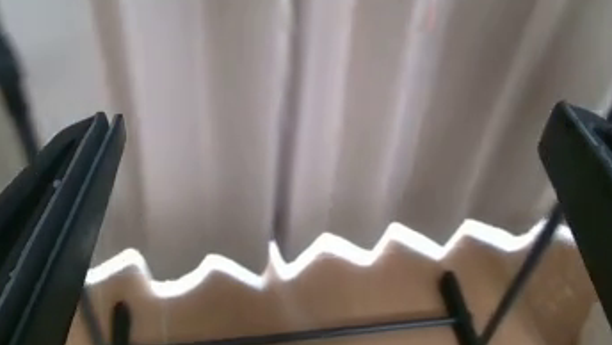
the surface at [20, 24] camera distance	32.3 inches
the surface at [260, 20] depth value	33.9 inches
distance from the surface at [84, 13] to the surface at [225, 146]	13.7 inches
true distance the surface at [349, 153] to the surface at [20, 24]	24.8 inches
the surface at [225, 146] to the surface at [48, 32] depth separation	8.9 inches
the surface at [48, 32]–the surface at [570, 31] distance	33.5 inches
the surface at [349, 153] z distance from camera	45.7 inches
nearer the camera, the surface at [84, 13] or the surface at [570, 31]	the surface at [84, 13]
